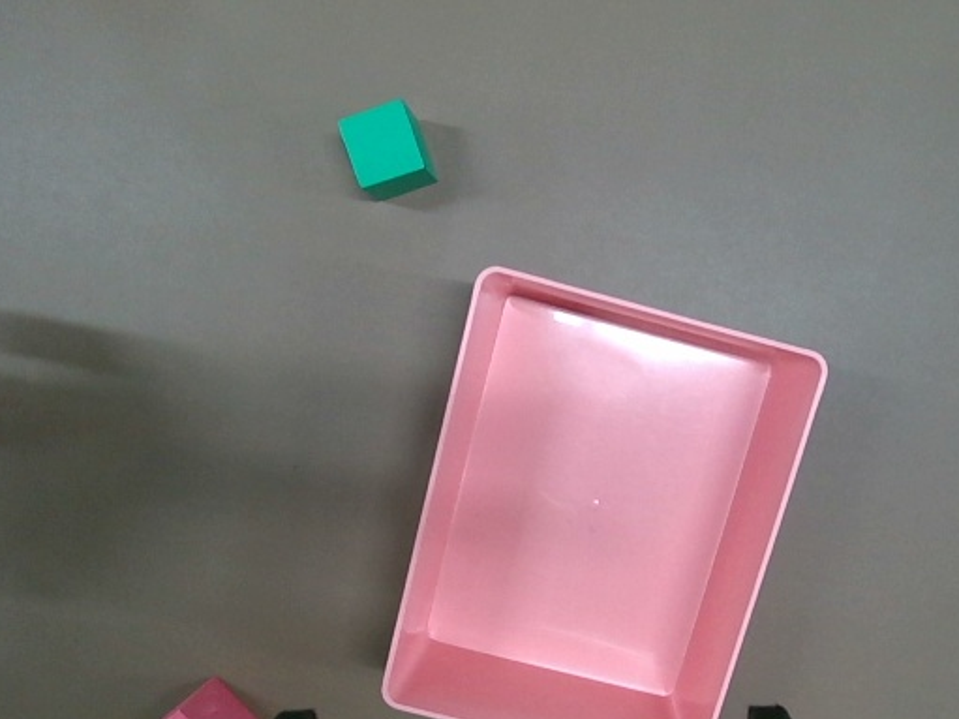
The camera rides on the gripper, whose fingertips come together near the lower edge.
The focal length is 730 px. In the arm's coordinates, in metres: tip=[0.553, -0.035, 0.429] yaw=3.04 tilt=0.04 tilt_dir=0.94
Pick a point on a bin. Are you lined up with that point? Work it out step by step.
Bin: at (794, 451)
Spot straight below the gripper: (575, 445)
Gap right in the image ~ 0.152 m
Gap up in the image ~ 0.007 m
Image right, in the arm's axes = (cos(yaw), sin(yaw)) = (cos(3.04), sin(3.04)) = (-0.995, 0.101)
Image up, in the arm's axes = (-sin(yaw), cos(yaw)) = (-0.101, -0.995)
Move = gap right * image right + gap up * image up = 0.152 * (-0.995, 0.101) + 0.007 * (-0.101, -0.995) = (-0.152, 0.008) m
Goal = tip + move = (0.553, -0.035) + (-0.152, 0.008) = (0.401, -0.027) m
Distance to move = sqrt((-0.152)**2 + 0.008**2) = 0.152 m
Lined up (within 0.02 m)? 0.152 >= 0.02, so no
